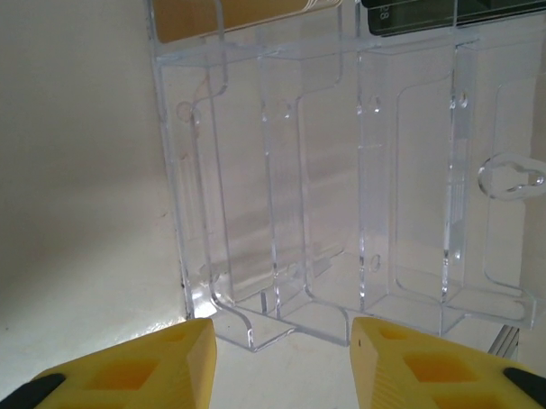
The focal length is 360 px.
How far does the camera sit from the spot at [52, 146]?
(A) 16.9cm (B) 9.9cm
=> (B)
Work out how much farther the spot at [201, 110] lies from the camera than the spot at [29, 165] does.
(A) 6.5cm (B) 3.4cm (C) 23.9cm (D) 12.5cm
=> (B)
Find the difference in distance from the camera, the spot at [203, 161] versus the spot at [53, 66].
(A) 2.0cm (B) 3.6cm (C) 0.6cm (D) 1.1cm
=> (B)
